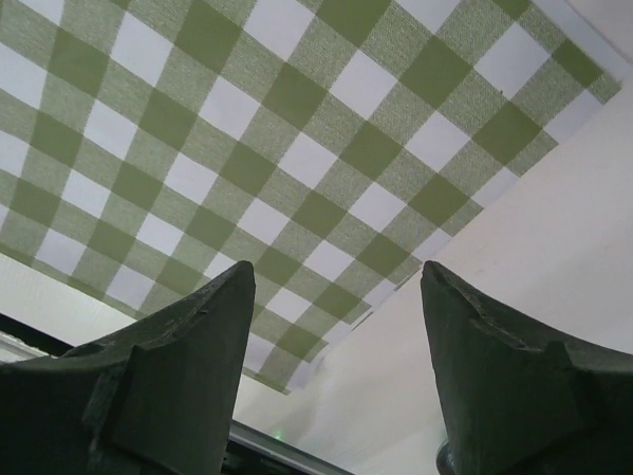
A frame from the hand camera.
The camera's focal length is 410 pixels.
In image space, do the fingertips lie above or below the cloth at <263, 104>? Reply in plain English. In the image, the fingertips are below the cloth at <263, 104>.
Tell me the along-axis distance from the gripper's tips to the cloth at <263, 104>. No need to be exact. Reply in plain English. Only counting the approach direction, the cloth at <263, 104> is forward of the fingertip plane by 95 mm.
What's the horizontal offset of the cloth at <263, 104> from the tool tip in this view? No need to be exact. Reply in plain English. Taken left-right from the claw, the cloth at <263, 104> is located 37 mm to the left.
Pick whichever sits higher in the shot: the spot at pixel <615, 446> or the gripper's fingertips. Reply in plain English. The gripper's fingertips are higher in the shot.
